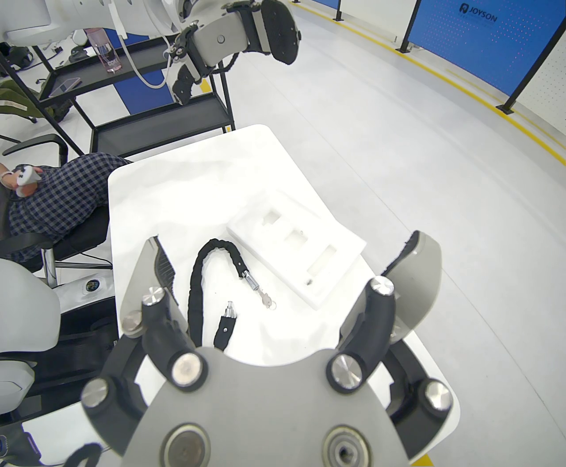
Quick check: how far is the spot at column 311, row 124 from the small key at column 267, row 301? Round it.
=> 175 centimeters
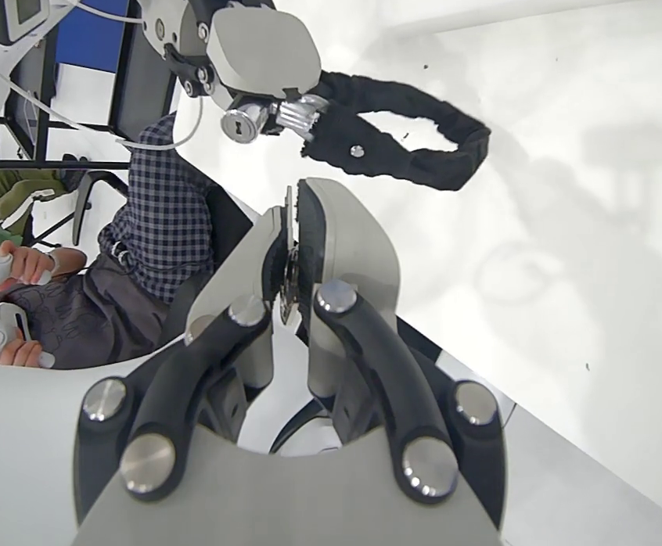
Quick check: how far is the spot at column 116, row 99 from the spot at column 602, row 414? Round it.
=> 148 centimeters
